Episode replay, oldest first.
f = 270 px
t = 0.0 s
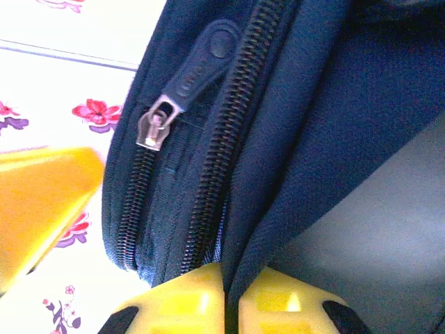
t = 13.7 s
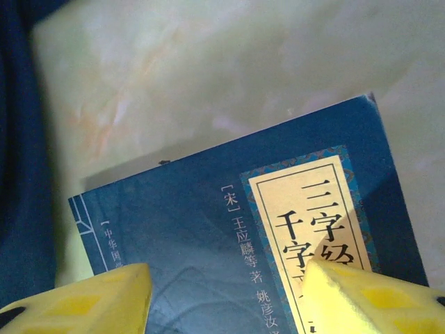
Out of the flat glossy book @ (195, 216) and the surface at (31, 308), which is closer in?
That's the surface at (31, 308).
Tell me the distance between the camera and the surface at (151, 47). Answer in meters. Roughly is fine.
The depth is 0.11 metres.
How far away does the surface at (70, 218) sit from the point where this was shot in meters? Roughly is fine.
Somewhere near 0.14 metres.
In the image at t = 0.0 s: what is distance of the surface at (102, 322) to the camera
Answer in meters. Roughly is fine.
Maybe 0.61 metres.
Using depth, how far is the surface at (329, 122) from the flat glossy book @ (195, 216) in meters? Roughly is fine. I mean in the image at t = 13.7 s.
Straight line: 0.06 metres.
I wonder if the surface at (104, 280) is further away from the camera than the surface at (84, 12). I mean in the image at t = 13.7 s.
no
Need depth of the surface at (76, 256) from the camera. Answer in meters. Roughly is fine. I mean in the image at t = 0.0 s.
Its depth is about 0.60 metres.
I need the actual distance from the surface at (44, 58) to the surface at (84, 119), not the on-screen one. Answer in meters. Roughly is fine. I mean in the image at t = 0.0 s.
Roughly 0.16 metres in a straight line.
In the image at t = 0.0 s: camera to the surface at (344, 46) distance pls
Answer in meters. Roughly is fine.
That's 0.08 metres.
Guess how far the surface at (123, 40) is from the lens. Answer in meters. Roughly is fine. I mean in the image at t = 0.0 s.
Approximately 0.59 metres.
